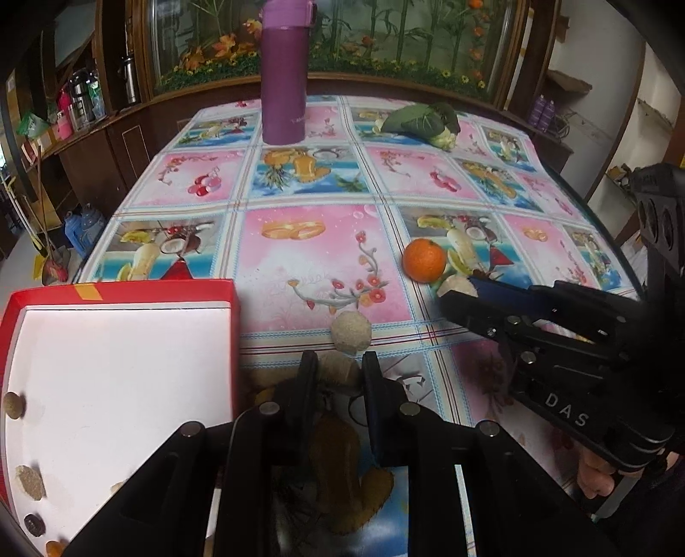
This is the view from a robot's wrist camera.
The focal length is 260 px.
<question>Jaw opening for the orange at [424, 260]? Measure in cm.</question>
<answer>The orange at [424, 260] measures 3.2 centimetres across.</answer>
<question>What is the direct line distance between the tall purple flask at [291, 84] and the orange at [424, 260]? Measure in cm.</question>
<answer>Measured in 3D, the distance from the tall purple flask at [291, 84] to the orange at [424, 260] is 28.1 centimetres.</answer>
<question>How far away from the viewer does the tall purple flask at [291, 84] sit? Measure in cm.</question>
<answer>The depth of the tall purple flask at [291, 84] is 25.7 centimetres.</answer>
